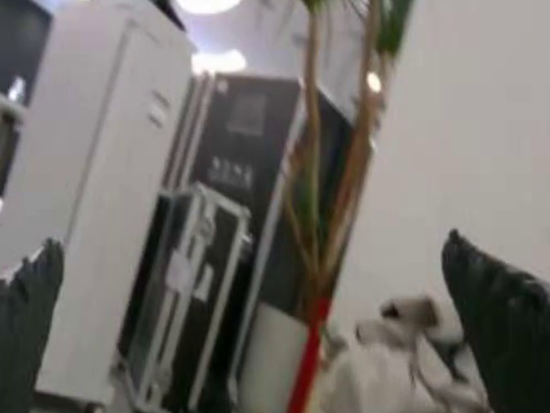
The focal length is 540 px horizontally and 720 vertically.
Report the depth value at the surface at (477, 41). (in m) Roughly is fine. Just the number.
1.8
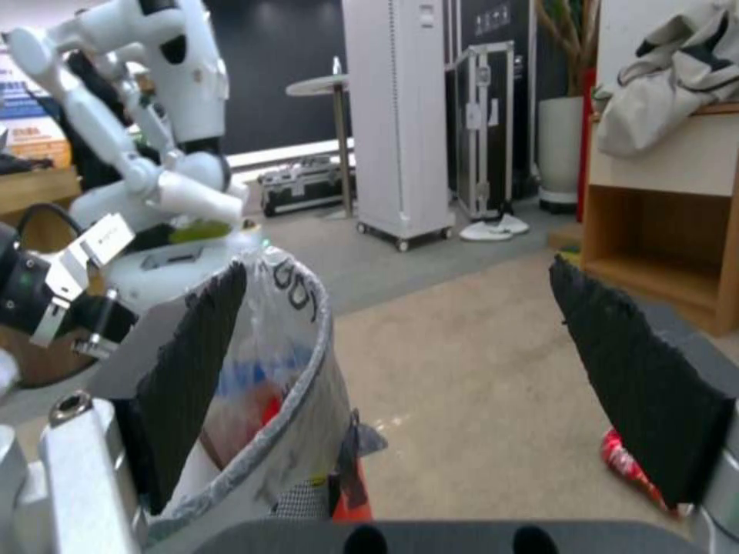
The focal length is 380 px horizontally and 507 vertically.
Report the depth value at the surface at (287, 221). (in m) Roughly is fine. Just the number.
2.8
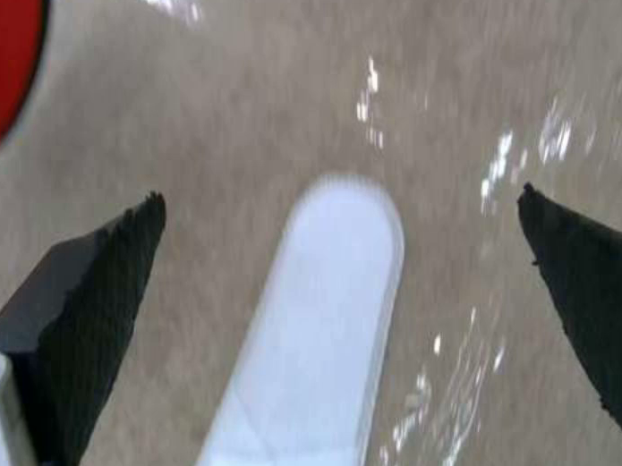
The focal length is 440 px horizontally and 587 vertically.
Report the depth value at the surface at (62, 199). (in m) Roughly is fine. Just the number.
0.4
